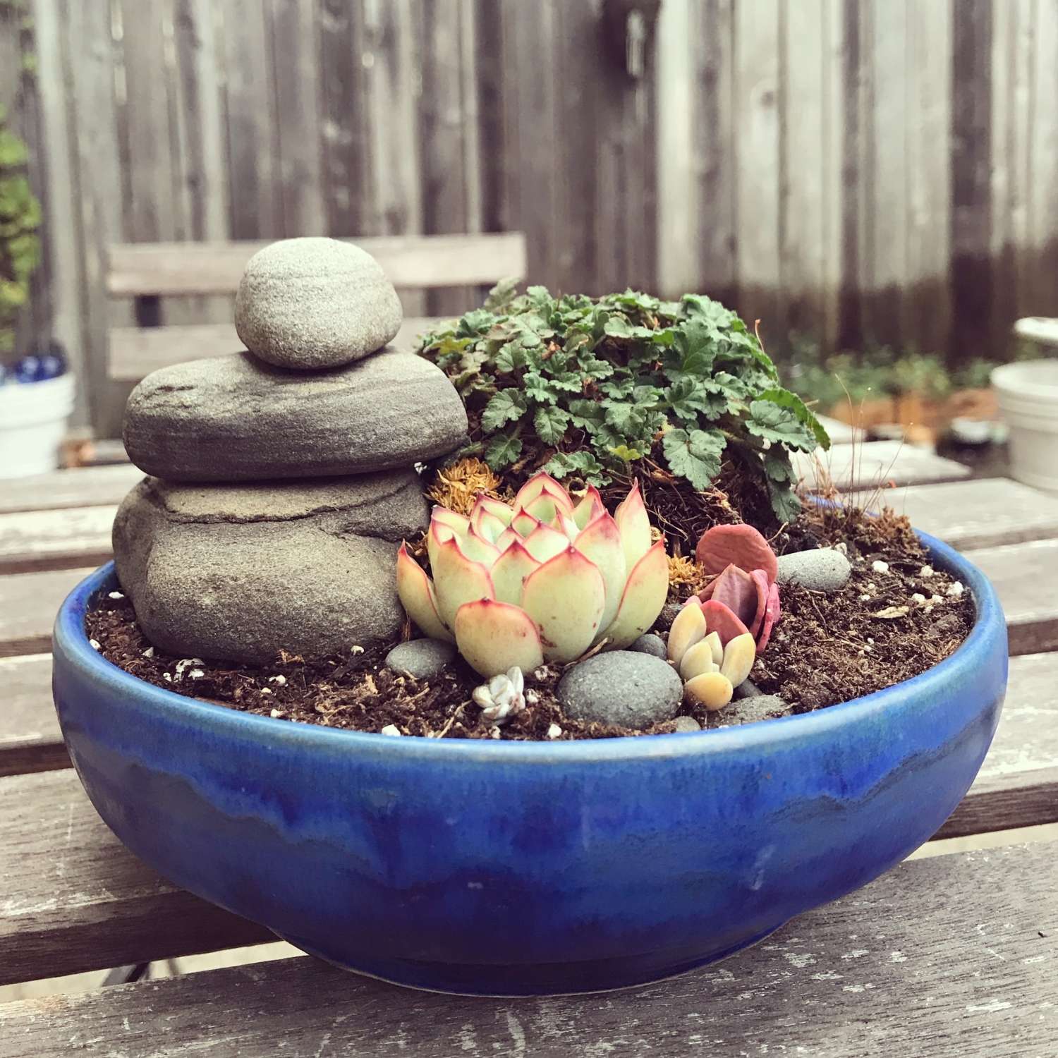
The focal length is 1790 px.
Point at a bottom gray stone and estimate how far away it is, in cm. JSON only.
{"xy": [266, 564], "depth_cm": 56.1}
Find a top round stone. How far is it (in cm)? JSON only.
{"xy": [315, 304], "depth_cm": 57.4}
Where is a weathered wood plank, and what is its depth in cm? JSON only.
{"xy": [389, 254], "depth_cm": 157.2}
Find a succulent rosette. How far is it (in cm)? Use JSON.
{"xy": [537, 577], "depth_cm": 50.3}
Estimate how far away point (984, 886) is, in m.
0.549
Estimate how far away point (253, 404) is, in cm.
56.7
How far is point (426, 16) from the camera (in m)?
2.146
